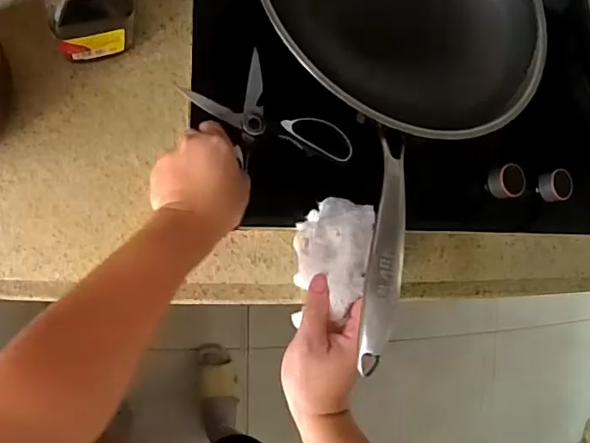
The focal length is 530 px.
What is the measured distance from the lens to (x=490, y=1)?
565mm

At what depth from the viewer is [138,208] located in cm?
52.9

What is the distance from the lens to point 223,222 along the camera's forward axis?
17.74 inches

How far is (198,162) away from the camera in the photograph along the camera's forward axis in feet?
1.467

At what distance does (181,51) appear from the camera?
55.3 centimetres

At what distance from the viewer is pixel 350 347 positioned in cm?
43.8

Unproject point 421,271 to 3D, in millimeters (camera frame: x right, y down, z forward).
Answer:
(150, 58, 612)

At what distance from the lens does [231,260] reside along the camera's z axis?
554 millimetres

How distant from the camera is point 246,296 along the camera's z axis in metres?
0.552

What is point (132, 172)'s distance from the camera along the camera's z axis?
53.0 centimetres
